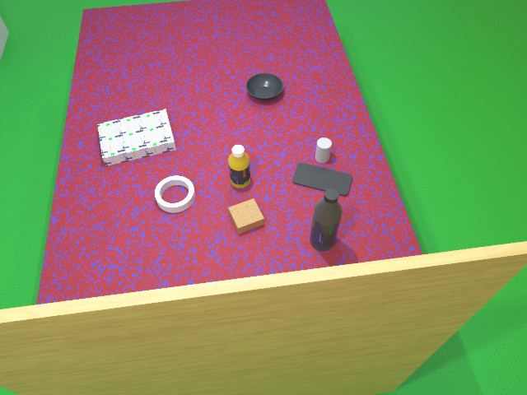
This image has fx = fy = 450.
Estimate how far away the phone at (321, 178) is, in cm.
119.7
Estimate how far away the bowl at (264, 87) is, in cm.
141.2
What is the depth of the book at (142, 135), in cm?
122.5
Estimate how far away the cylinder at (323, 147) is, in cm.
126.0
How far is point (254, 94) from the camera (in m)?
1.399
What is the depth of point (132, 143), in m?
1.249
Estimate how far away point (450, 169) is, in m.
1.997
